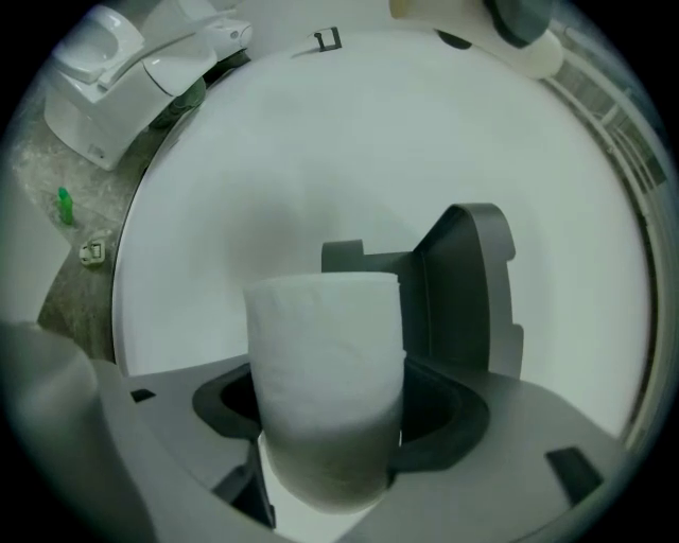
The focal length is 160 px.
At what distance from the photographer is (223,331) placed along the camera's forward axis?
7.21 inches

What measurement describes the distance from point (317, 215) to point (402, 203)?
10.0 centimetres

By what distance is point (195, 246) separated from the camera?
0.724 feet

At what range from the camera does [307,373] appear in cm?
6.0

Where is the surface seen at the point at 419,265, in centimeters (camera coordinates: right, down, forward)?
(7.2, -0.6, 13.6)

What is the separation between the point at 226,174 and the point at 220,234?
13.1 cm

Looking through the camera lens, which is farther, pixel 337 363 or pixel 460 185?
pixel 460 185

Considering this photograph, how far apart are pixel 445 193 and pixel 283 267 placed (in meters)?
0.208

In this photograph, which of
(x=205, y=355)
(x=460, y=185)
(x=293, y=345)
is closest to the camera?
(x=293, y=345)

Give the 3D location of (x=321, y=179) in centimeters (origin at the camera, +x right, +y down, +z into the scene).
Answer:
(-2.4, -12.4, 19.8)

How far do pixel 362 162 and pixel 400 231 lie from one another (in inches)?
4.49

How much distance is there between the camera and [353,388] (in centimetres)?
6.1

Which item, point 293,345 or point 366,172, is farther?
point 366,172

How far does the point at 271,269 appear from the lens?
7.24 inches

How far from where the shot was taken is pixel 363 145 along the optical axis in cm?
19.6

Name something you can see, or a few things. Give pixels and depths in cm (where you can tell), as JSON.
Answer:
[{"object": "roll", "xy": [329, 387], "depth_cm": 6.0}, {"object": "holder", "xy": [458, 293]}]

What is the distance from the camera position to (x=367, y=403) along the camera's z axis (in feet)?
0.204

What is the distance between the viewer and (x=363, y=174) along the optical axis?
0.186 metres
